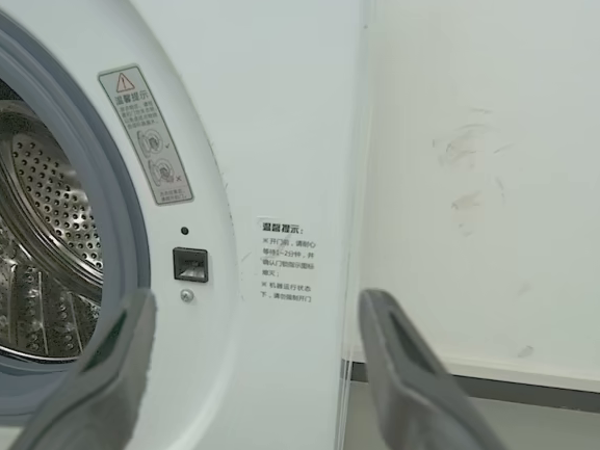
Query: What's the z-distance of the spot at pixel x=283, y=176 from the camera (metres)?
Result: 0.274
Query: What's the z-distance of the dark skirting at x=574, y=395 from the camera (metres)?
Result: 0.929
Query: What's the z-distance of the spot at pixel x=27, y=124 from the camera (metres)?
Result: 0.704
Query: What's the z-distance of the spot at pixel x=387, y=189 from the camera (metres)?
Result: 0.893
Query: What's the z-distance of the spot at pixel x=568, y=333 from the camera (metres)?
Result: 0.903
